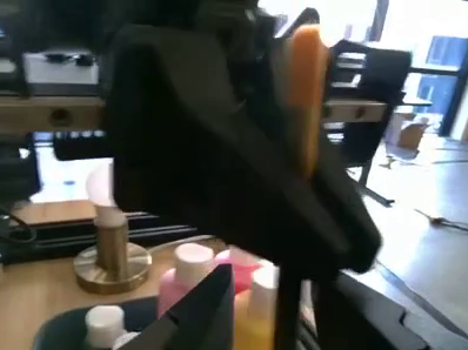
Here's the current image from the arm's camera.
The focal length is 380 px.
which closer to hand, the yellow bottle located at column 251, row 341 or the small white-capped bottle located at column 104, row 320 = The yellow bottle
